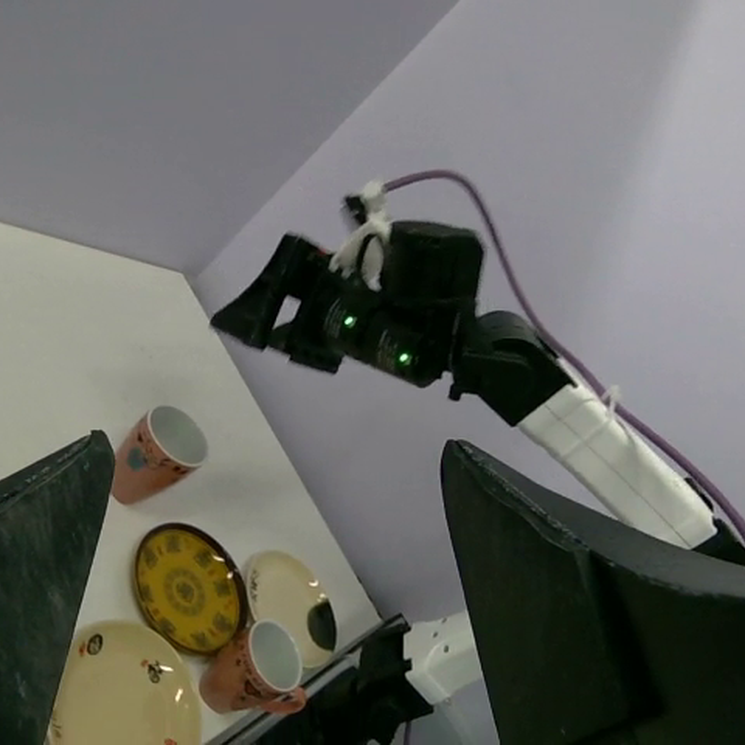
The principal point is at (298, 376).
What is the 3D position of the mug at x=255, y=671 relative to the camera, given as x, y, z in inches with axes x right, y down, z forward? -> -1.6, 10.5, 21.5
